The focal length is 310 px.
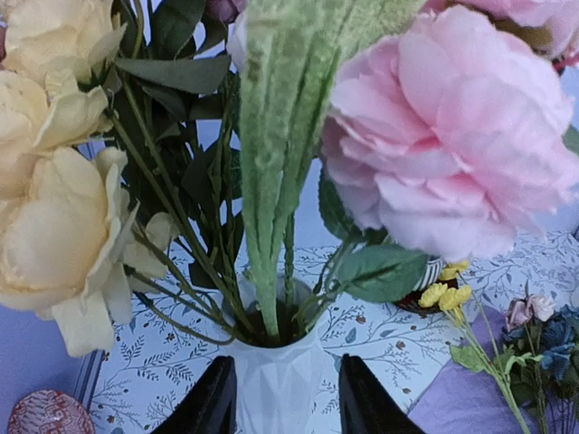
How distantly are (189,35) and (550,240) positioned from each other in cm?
89.0

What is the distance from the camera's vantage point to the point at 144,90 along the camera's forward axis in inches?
3.90

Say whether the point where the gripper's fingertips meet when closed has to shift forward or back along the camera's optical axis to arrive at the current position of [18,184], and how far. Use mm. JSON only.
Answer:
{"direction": "back", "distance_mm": 30}

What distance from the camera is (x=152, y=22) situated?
3.84 inches

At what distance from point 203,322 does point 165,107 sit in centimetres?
39.6

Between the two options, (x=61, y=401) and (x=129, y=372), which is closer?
(x=61, y=401)

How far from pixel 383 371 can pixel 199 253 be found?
349 millimetres

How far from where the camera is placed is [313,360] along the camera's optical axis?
187 millimetres

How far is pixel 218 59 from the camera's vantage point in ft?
0.312

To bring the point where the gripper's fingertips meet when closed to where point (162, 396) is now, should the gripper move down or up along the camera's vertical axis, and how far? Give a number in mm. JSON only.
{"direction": "down", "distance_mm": 186}

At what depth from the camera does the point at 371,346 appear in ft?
1.333

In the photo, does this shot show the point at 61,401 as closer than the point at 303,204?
Yes

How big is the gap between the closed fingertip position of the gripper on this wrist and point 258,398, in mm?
123

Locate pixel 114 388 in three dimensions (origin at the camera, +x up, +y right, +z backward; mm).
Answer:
(-237, -234, -327)

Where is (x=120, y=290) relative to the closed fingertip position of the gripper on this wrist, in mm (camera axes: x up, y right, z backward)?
(27, -53, 8)

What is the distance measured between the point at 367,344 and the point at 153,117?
16.26 inches

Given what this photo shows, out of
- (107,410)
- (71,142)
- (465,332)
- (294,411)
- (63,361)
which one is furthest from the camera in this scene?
(465,332)

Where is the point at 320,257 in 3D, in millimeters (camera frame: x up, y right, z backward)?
(-81, 62, -561)

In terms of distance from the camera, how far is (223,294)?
159 mm

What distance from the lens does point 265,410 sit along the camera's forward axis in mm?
197

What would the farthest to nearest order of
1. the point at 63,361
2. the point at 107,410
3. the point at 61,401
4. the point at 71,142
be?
1. the point at 63,361
2. the point at 107,410
3. the point at 61,401
4. the point at 71,142

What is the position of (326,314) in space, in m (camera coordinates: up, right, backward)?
(-0.155, 0.061, -0.456)

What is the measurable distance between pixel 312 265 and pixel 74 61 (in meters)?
0.505

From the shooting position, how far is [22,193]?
0.065 m

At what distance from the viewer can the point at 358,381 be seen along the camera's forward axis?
7.4 centimetres

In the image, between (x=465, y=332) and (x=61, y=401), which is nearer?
(x=61, y=401)

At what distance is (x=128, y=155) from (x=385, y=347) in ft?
1.382
